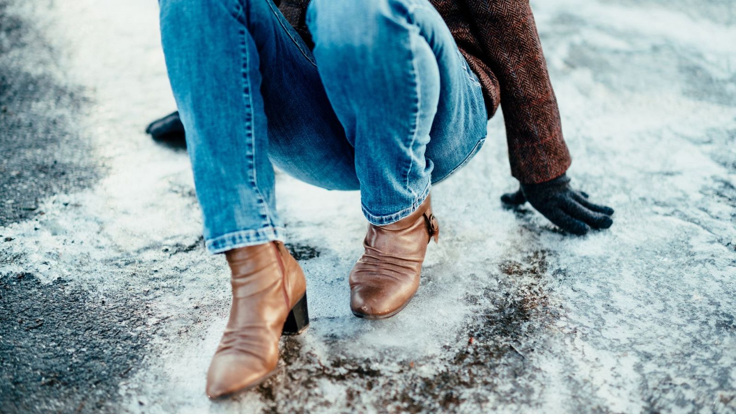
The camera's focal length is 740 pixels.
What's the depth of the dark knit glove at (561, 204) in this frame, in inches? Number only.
51
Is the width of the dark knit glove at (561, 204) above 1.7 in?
Yes
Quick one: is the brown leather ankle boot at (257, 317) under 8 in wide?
Yes
